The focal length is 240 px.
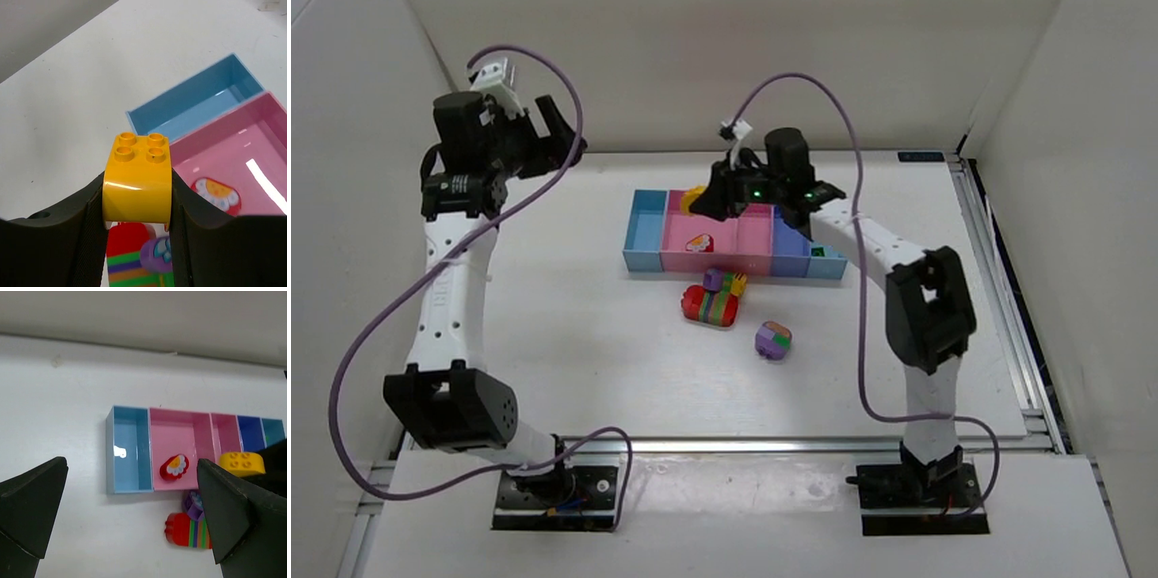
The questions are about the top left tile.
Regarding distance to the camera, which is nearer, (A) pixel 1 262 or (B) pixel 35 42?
(A) pixel 1 262

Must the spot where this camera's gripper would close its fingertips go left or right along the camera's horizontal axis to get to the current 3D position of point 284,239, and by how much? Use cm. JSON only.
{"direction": "right", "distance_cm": 2.2}

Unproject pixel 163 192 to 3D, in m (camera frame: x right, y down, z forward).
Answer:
(0.009, 0.022, 0.105)

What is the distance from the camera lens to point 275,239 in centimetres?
3.2

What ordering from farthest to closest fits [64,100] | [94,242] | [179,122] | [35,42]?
[35,42] > [64,100] > [179,122] > [94,242]

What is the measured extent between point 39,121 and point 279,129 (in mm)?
448

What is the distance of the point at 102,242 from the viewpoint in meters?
0.109

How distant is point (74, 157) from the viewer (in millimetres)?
431

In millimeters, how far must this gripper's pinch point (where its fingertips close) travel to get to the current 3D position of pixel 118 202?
45

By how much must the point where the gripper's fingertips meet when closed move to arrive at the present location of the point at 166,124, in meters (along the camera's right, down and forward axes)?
(0.040, -0.050, 0.233)

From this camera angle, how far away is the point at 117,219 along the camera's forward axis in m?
0.108

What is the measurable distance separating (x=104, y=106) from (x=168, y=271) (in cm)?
30.7

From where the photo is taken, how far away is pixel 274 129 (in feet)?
1.004

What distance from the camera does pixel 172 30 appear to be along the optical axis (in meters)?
0.462

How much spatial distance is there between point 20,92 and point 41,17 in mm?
191

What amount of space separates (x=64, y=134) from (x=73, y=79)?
0.132 meters

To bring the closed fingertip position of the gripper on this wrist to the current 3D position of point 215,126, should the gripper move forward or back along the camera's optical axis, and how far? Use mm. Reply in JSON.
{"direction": "forward", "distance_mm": 145}

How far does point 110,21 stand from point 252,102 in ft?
1.349

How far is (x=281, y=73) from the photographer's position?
34.8 centimetres

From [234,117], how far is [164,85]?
16.3 cm

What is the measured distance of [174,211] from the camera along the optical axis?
0.096 meters

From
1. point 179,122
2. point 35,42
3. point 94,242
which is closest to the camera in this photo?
point 94,242

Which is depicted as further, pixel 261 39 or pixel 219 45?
pixel 219 45

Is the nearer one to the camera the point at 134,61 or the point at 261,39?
the point at 261,39

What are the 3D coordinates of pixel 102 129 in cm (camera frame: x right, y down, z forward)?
(-7.5, -2.7, 43.2)

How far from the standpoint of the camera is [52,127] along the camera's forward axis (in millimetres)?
481

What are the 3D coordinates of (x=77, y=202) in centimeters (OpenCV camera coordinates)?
(-2.5, 2.3, 9.0)
